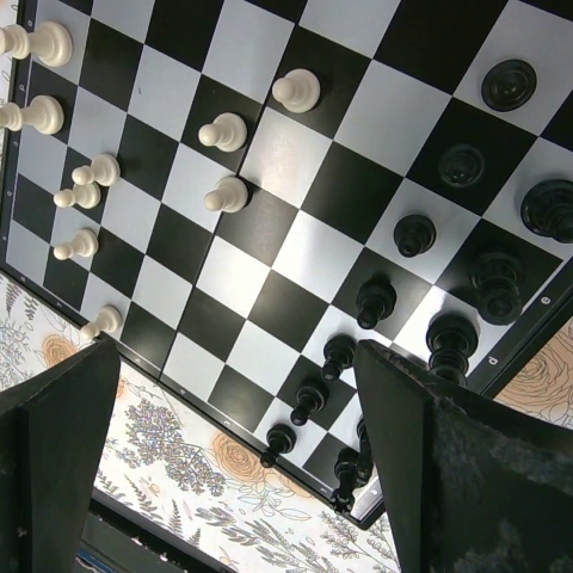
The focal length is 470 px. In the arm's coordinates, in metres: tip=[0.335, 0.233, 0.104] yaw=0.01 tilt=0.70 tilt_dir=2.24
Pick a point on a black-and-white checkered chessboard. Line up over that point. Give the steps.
Black-and-white checkered chessboard: at (232, 301)
Going straight down, the gripper lands at: (310, 284)
Gap right in the image ≈ -0.041 m
Gap up in the image ≈ -0.015 m
Image right, in the arm's axes = (cos(yaw), sin(yaw)) = (cos(0.01), sin(0.01)) = (1.000, 0.010)
Image up, in the arm's axes = (-sin(yaw), cos(yaw)) = (-0.010, 1.000)
Move = gap right × image right + gap up × image up = -0.041 × (1.000, 0.010) + (-0.015) × (-0.010, 1.000) = (-0.041, -0.015) m
Goal = tip + move = (0.335, 0.233) + (-0.041, -0.015) = (0.294, 0.218) m
Distance to move = √((-0.041)² + (-0.015)²) = 0.044 m
Lined up before the move (within 0.02 m)? 0.044 ≥ 0.02, so no
